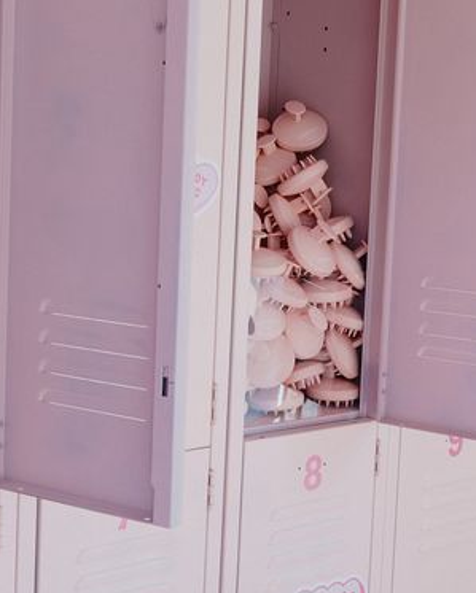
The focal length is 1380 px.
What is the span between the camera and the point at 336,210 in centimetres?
301

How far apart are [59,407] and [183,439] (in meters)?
0.24

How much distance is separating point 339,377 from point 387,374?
0.12 m

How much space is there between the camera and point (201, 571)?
259cm

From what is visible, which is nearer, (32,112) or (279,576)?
(32,112)

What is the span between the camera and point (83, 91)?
2111 millimetres

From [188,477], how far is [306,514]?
0.34 meters

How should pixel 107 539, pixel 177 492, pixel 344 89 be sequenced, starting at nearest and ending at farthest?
pixel 177 492
pixel 107 539
pixel 344 89

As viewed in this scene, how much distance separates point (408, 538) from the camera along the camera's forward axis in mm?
3003

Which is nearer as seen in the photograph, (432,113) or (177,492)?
(177,492)

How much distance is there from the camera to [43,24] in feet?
7.06

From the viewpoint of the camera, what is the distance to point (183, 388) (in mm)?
2034

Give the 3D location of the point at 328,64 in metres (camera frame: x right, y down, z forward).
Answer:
(0.20, -0.51, 3.03)

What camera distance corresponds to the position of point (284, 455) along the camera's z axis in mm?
2729

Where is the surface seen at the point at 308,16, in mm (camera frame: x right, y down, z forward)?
(154, -618, 3077)

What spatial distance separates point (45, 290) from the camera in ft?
7.15

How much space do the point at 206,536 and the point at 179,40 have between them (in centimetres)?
102

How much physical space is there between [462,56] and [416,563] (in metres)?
1.10

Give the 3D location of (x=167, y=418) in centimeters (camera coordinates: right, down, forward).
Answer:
(-10, 18, 203)

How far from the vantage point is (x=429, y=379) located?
2833mm

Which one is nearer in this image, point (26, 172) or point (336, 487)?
point (26, 172)

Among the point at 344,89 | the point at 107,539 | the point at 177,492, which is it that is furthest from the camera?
the point at 344,89

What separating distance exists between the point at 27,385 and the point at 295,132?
3.29 feet
